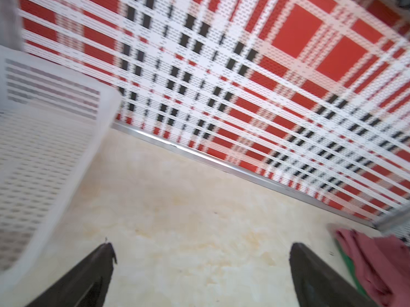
The lateral move that lines the hand up with the white perforated plastic basket at column 5, row 156 is 33.6 cm to the left.
The white perforated plastic basket at column 5, row 156 sits 32.1 cm from the camera.
